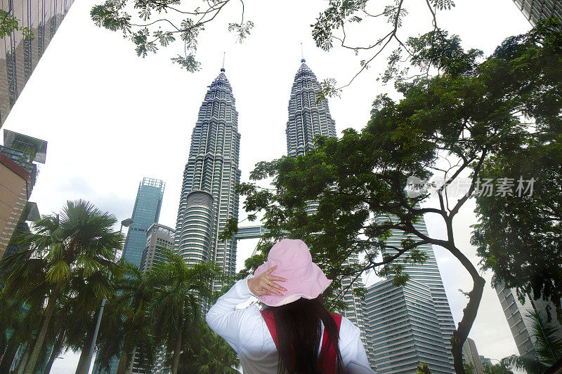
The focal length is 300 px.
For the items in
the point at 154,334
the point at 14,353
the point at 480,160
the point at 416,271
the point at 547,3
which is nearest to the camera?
the point at 480,160

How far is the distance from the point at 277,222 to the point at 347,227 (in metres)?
2.87

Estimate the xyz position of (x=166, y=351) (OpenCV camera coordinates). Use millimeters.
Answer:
(-6449, 9286, 16734)

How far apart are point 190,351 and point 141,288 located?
25.7 ft

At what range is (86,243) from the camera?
417 inches

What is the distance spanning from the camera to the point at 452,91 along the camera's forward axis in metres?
8.37

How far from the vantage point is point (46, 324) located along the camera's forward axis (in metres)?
9.46

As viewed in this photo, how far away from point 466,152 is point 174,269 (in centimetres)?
1334

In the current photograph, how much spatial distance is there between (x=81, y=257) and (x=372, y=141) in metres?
10.6

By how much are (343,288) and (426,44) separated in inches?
339

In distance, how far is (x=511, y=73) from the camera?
845cm

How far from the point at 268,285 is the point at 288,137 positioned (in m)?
45.1

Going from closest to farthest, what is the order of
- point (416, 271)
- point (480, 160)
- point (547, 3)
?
point (480, 160), point (547, 3), point (416, 271)

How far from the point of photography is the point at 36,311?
13.2 m

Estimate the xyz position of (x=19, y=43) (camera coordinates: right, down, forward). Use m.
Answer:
(-14.11, -7.73, 15.98)

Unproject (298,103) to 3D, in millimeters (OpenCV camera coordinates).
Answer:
(2578, -12029, 42625)

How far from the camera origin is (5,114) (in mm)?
16406

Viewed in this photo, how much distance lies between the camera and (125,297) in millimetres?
14484

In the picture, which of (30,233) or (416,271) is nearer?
(30,233)

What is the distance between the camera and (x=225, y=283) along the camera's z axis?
52.1 ft

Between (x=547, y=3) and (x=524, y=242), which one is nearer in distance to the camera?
(x=524, y=242)

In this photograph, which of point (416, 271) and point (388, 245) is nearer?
point (388, 245)

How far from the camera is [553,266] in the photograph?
9.82 m
